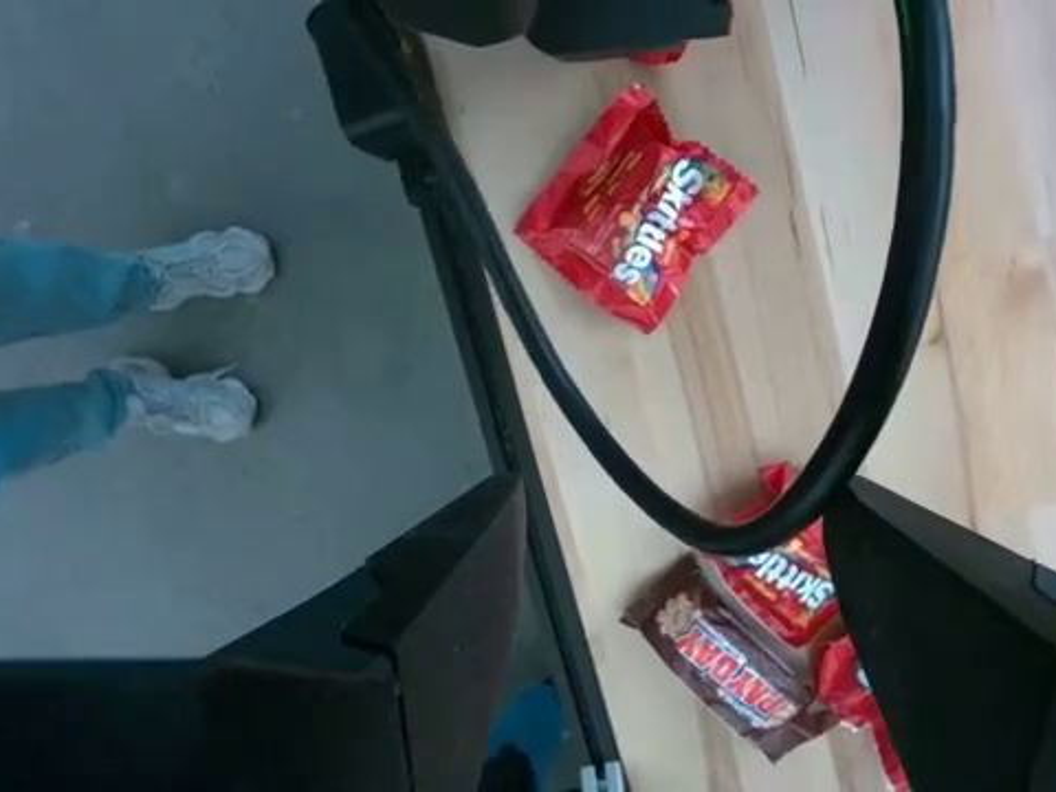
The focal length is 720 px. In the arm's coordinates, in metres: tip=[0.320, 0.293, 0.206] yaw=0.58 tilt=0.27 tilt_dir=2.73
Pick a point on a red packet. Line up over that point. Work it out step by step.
Red packet: pixel (641, 201)
Where the gripper would land: (720, 369)
Offset right in the image ≈ -0.033 m
Offset up in the image ≈ 0.070 m
Image right, in the arm's axes = (cos(yaw), sin(yaw)) = (cos(0.58), sin(0.58)) = (0.836, 0.548)
Image up, in the arm's axes = (-sin(yaw), cos(yaw)) = (-0.548, 0.836)
Move = offset right × image right + offset up × image up = -0.033 × (0.836, 0.548) + 0.070 × (-0.548, 0.836) = (-0.066, 0.040) m
New position = tip + move = (0.320, 0.293) + (-0.066, 0.040) = (0.254, 0.333) m
Distance to move = √((-0.066)² + 0.040²) = 0.077 m
Lined up before the move (within 0.02 m)? 0.077 ≥ 0.02, so no
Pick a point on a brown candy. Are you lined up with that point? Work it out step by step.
Brown candy: pixel (744, 683)
Where the gripper would land: (720, 369)
Offset right in the image ≈ 0.013 m
Offset up in the image ≈ -0.132 m
Image right, in the arm's axes = (cos(yaw), sin(yaw)) = (cos(0.58), sin(0.58)) = (0.836, 0.548)
Image up, in the arm's axes = (-sin(yaw), cos(yaw)) = (-0.548, 0.836)
Move = offset right × image right + offset up × image up = 0.013 × (0.836, 0.548) + (-0.132) × (-0.548, 0.836) = (0.083, -0.103) m
New position = tip + move = (0.320, 0.293) + (0.083, -0.103) = (0.403, 0.190) m
Distance to move = √(0.083² + (-0.103)²) = 0.132 m
Lined up (within 0.02 m)? 0.132 ≥ 0.02, so no
